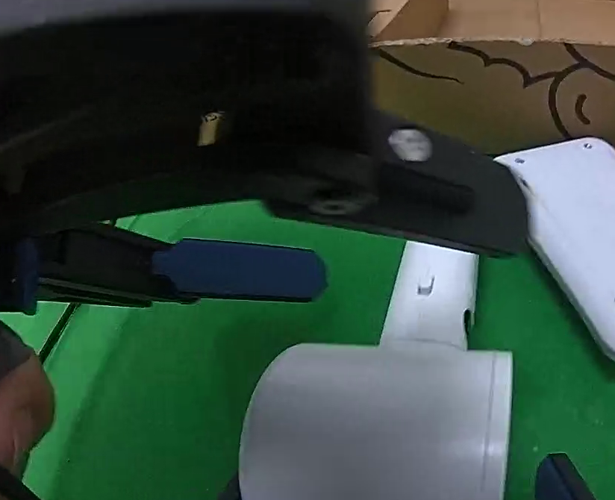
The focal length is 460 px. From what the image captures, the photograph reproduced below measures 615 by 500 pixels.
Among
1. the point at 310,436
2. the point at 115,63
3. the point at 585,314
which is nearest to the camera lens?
the point at 115,63

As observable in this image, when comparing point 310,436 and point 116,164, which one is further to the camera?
point 310,436

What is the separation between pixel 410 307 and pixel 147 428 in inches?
4.76

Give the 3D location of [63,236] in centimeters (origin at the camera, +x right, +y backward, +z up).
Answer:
(-7.1, -12.0, 0.7)

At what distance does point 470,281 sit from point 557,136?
120 mm

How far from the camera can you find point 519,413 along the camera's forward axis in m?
0.130

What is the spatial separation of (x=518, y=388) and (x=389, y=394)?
72 mm

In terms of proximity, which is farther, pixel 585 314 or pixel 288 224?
pixel 288 224

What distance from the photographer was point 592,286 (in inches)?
5.09

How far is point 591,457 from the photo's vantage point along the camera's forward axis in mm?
111

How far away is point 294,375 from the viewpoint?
0.101 meters

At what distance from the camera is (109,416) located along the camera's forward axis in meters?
0.182

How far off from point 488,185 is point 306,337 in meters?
0.112

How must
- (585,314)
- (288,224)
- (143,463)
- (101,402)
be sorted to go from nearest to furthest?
(585,314)
(143,463)
(101,402)
(288,224)

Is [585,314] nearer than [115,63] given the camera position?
No

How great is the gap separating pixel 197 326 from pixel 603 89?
21.3cm

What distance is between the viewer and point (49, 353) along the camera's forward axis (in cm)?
22.6

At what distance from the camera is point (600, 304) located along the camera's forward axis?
0.124m

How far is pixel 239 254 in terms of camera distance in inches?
6.13

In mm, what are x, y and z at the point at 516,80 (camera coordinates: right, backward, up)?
(90, -186, 82)

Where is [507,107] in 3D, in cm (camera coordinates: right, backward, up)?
(9.1, -19.9, 7.2)

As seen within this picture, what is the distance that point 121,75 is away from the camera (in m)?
0.047

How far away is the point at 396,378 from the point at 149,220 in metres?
0.226
